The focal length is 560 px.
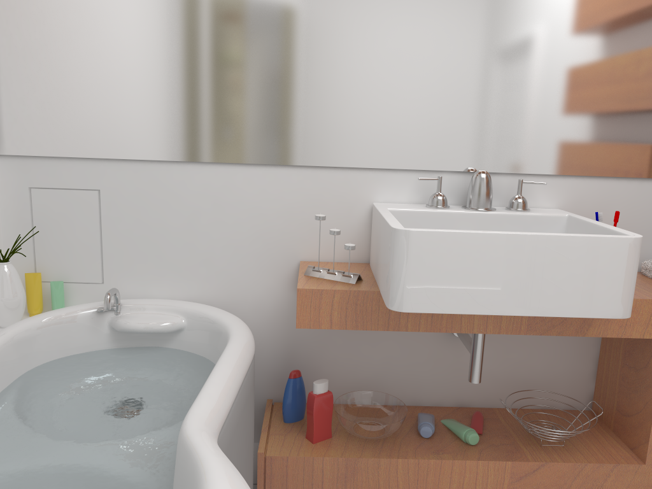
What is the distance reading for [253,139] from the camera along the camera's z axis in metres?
1.90

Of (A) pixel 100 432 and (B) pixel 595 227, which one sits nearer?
(A) pixel 100 432

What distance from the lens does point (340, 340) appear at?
205cm

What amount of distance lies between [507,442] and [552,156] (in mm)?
975

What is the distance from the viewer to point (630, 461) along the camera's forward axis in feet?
5.87

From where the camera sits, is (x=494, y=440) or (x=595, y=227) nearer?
(x=595, y=227)

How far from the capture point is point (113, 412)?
4.74ft

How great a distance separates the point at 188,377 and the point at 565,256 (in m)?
1.10

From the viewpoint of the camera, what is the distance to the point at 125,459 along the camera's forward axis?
1.25 metres

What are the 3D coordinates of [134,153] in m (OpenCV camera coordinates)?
(-0.64, -0.31, 1.90)

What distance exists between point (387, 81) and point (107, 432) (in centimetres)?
133

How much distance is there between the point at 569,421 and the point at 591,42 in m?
1.31

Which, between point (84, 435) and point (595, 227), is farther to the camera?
point (595, 227)

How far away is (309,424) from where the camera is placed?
183 centimetres

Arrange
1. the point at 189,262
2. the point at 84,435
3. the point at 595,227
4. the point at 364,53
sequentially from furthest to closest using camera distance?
the point at 189,262 → the point at 364,53 → the point at 595,227 → the point at 84,435

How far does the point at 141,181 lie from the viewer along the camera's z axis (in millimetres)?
1929

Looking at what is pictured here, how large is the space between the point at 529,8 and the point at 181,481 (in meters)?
1.71

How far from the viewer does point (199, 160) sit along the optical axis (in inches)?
75.2

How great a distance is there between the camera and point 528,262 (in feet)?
4.73

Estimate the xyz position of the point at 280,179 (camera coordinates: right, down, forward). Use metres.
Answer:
(-0.16, -0.22, 1.94)

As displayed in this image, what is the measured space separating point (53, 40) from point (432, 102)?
1.25 m

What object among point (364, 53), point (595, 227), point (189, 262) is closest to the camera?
point (595, 227)

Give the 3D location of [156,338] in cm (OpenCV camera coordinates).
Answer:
(-57, 32, 190)
